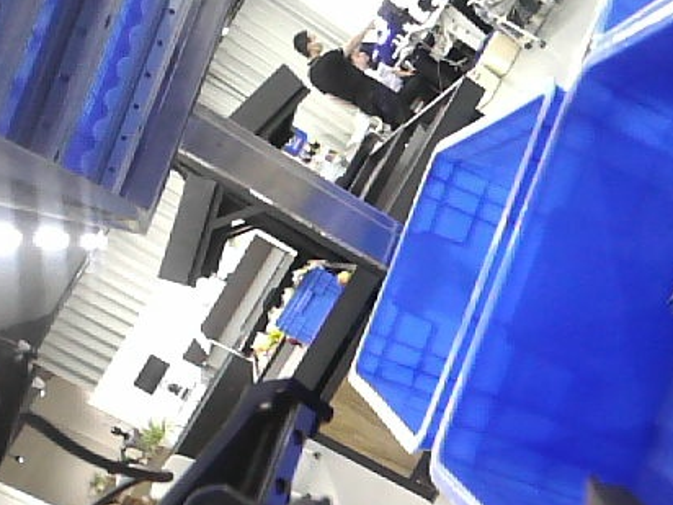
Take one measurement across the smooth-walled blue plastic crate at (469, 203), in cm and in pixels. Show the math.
True span ≈ 32.4 cm
Edge pixels: (385, 421), (501, 117)
Span in the image = √((501 - 385)² + (421 - 117)²) = 325 px
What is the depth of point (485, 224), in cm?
106.0
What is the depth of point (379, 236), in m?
1.084
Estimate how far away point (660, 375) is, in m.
0.609
